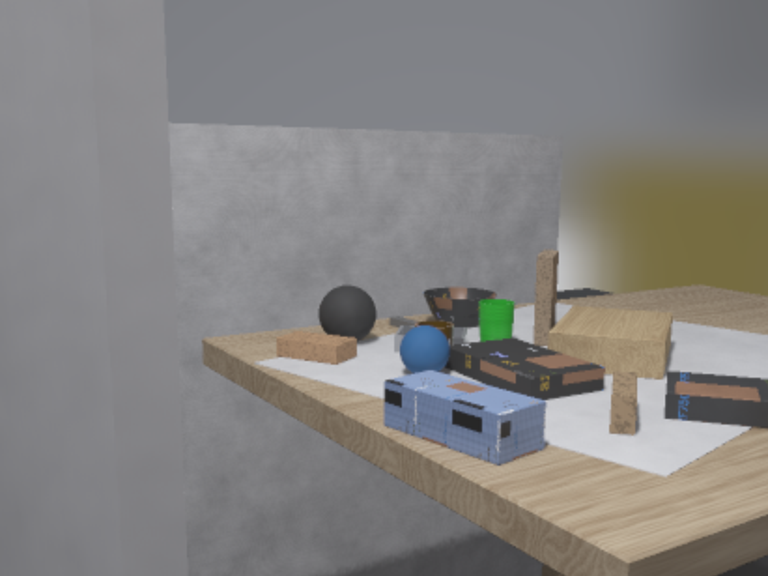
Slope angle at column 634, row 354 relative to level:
90 deg
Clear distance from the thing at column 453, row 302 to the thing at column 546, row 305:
57 millimetres
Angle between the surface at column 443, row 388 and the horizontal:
2 deg
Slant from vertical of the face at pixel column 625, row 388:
89 deg
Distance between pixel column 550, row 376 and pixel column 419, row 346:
115 millimetres
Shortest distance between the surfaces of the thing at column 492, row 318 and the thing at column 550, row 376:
43 millimetres
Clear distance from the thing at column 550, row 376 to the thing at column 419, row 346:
7 millimetres
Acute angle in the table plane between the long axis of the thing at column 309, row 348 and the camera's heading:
61 deg
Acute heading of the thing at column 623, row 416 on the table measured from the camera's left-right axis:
75 deg
